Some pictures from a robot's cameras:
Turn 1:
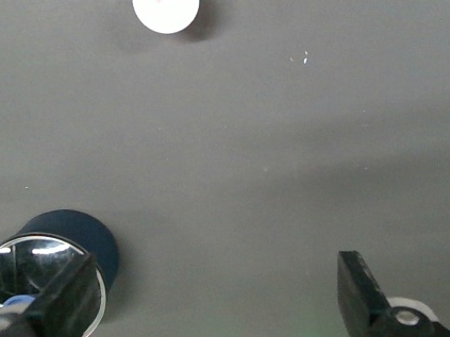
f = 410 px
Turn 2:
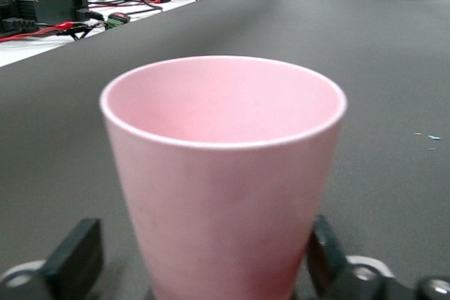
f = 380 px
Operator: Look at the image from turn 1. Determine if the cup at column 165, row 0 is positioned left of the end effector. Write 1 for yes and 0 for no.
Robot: 1
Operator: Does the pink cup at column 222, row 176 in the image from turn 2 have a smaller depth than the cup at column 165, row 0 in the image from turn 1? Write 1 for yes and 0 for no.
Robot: 1
